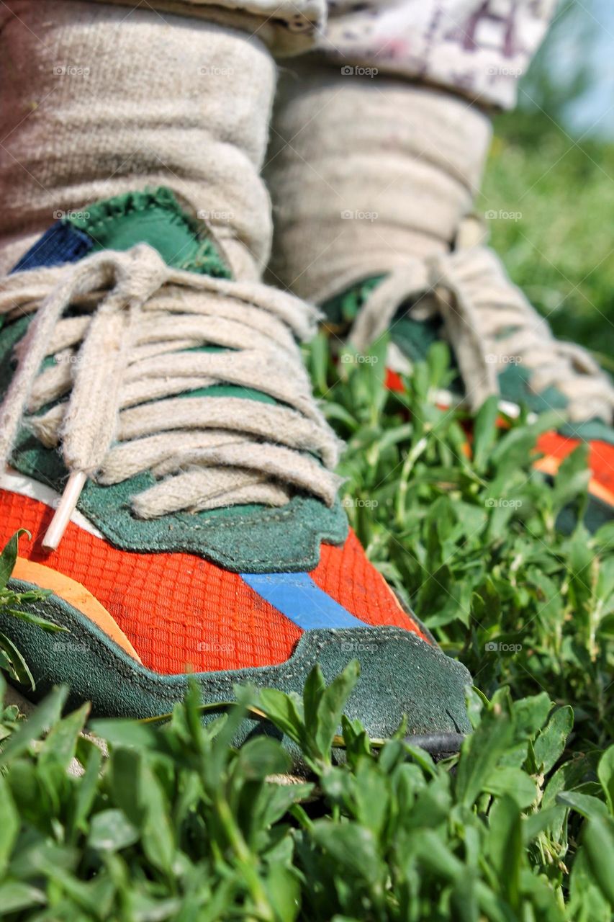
What depth does the camera see the green suede panel at (x=202, y=529) at?
Answer: 0.428m
Nearer to camera: the beige sock at (x=365, y=175), or the shoe tongue at (x=131, y=230)?
Answer: the shoe tongue
Say the depth of the green and orange sneaker at (x=489, y=352).
Answer: 0.643m
From this vantage point, how far off is the blue panel on shoe at (x=301, y=601)?
Answer: 0.414m
please estimate depth for the orange stripe on shoe at (x=74, y=598)
Answer: 0.413m
dist the blue panel on shoe at (x=301, y=601) to the orange stripe on shoe at (x=74, y=598)?
Answer: 0.062m
